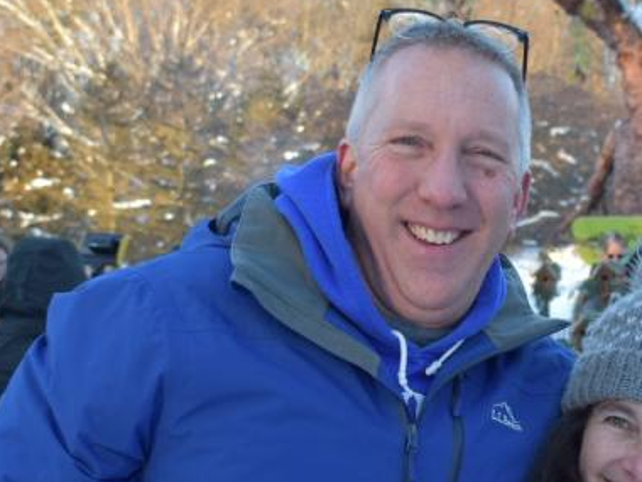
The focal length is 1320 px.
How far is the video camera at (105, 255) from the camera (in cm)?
865.6
